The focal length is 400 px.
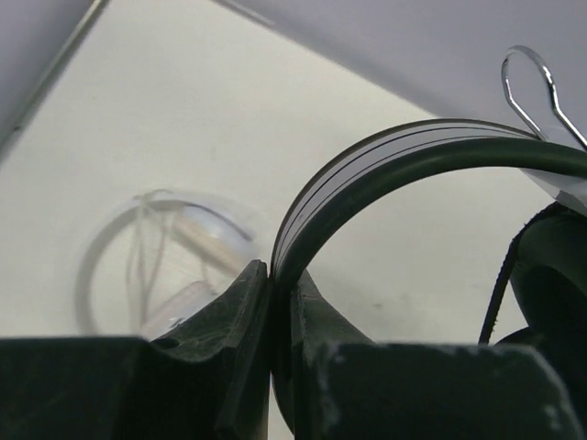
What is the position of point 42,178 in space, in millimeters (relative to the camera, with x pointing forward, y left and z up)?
(430, 273, 46)

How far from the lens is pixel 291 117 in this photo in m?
0.510

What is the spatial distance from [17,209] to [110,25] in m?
0.247

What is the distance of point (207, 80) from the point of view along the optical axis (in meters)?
0.497

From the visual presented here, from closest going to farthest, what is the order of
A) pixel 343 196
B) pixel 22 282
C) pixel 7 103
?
pixel 343 196
pixel 22 282
pixel 7 103

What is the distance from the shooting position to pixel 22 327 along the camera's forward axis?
0.395 meters

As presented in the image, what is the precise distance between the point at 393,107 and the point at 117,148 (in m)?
0.360

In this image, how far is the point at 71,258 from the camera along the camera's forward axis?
0.419 m

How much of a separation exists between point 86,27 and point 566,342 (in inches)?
22.12

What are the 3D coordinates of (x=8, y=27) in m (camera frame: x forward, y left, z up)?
(0.400, 0.288, 0.194)

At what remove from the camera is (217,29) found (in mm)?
516

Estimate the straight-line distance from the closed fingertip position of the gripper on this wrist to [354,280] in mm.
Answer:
347

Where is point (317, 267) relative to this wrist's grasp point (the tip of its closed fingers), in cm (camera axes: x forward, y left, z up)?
(32.7, -3.4, -3.8)

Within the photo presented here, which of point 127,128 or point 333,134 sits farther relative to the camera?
point 333,134

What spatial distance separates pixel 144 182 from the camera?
0.452 metres

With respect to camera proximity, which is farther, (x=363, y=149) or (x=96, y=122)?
(x=96, y=122)

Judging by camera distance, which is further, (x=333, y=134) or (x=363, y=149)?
(x=333, y=134)

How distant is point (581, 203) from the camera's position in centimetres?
12.4

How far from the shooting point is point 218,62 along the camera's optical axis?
1.659ft

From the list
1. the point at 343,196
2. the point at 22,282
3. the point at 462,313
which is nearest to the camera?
the point at 343,196

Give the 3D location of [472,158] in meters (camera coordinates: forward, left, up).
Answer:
(0.103, -0.047, 0.016)

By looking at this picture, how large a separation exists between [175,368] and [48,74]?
536 mm

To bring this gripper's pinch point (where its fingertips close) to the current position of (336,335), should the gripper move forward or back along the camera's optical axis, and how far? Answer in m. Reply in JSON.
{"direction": "back", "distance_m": 0.070}

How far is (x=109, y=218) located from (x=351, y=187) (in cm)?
39.7

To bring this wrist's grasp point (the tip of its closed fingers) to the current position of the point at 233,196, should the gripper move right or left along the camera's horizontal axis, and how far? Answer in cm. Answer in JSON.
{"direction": "left", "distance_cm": 6.6}

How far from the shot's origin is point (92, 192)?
17.24 inches

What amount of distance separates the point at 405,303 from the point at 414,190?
0.150 m
